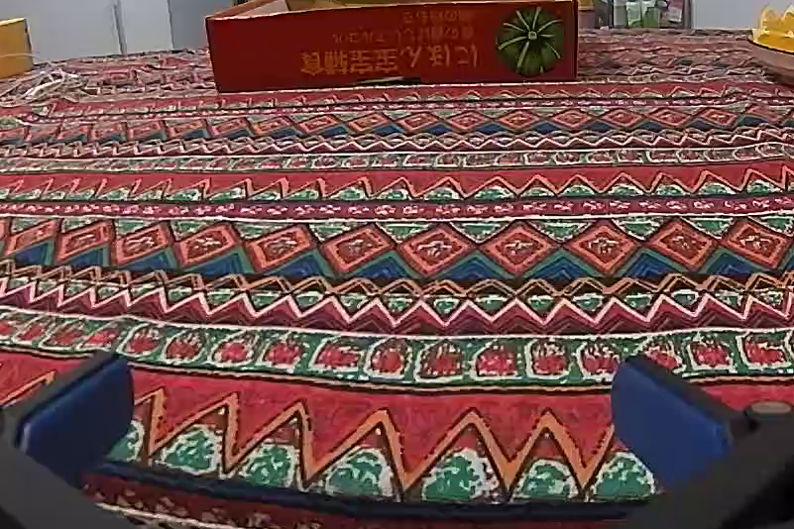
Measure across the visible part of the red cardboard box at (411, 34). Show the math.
Physical size ≈ 32.2 cm
Edge pixels: (209, 42), (576, 29)
Apparent size = √((576 − 209)² + (42 − 29)²) = 367 px
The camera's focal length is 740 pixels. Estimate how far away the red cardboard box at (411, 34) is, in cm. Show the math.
Depth = focal length × physical size ÷ apparent size = 740 × 32.2 ÷ 367 = 64.9 cm
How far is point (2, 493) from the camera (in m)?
0.065
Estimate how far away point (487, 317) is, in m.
0.259
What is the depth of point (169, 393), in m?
0.226
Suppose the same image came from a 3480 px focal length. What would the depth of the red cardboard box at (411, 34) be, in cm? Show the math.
Depth = focal length × physical size ÷ apparent size = 3480 × 32.2 ÷ 367 = 305.3 cm
